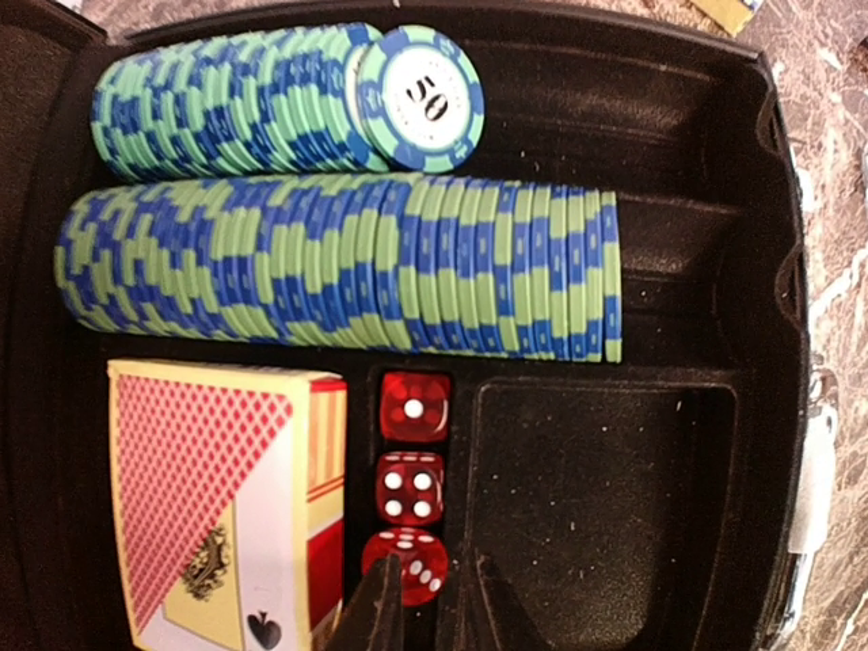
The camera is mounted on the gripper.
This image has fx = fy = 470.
**You're looking through the wrist camera. How would you move to aim straight at the red-backed card deck at <227, 453>? Report lengths in mm.**
Move 46 millimetres to the left and 23 millimetres up to align with the red-backed card deck at <227, 453>.

**find the forward offset of the red-backed card deck at <227, 453> from the fingertips along the gripper's pointing direction
Report lengths in mm.**
Around 12 millimetres to go.

**What's the approach distance from the fingertips to the red die at <423, 556>? Report lengths in mm.**
I'd say 9 millimetres.

